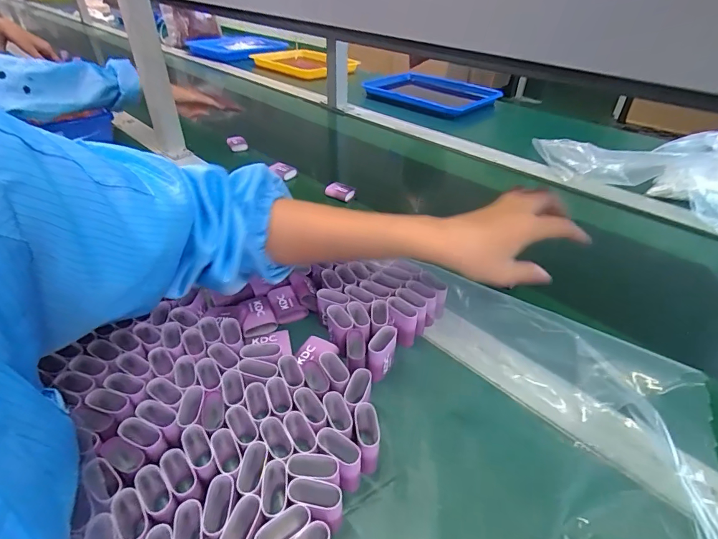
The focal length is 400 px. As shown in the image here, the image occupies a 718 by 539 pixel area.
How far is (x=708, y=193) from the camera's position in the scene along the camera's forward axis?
1.989ft

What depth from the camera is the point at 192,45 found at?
1582mm

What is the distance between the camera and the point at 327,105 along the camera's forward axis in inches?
42.32

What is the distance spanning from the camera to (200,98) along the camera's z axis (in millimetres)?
788

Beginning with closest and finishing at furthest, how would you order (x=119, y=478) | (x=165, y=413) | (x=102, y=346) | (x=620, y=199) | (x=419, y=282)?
(x=119, y=478) < (x=165, y=413) < (x=102, y=346) < (x=419, y=282) < (x=620, y=199)

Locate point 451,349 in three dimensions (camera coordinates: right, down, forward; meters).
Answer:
(0.092, 0.079, 0.398)

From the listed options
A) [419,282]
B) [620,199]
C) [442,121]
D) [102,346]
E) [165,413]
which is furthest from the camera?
[442,121]

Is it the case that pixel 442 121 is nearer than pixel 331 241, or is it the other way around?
pixel 331 241

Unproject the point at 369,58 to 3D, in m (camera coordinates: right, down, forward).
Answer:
(0.033, -0.671, 1.269)

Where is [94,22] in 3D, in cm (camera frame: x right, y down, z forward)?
(-142.0, -132.3, 214.1)

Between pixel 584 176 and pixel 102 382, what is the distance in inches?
28.31

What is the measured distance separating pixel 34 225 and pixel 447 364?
12.98 inches

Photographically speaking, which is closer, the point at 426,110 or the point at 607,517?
the point at 607,517

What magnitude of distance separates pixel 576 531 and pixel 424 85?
1.238 meters

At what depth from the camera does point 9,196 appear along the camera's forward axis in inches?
7.74

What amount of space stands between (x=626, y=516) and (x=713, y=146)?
655 millimetres

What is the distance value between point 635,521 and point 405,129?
0.811m

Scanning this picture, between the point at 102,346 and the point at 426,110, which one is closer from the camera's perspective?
the point at 102,346

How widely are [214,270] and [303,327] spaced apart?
0.410 feet

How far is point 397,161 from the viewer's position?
0.859 meters

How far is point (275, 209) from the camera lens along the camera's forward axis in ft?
1.191

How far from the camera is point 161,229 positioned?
28.0 centimetres

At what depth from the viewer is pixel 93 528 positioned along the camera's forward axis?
0.241 metres
